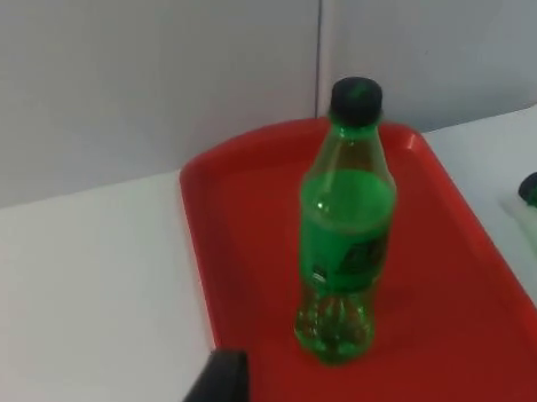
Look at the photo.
width of the upright bottle at (345, 242)? 0.057 m
Which is closer: the upright bottle at (345, 242), the tray at (471, 316)? the upright bottle
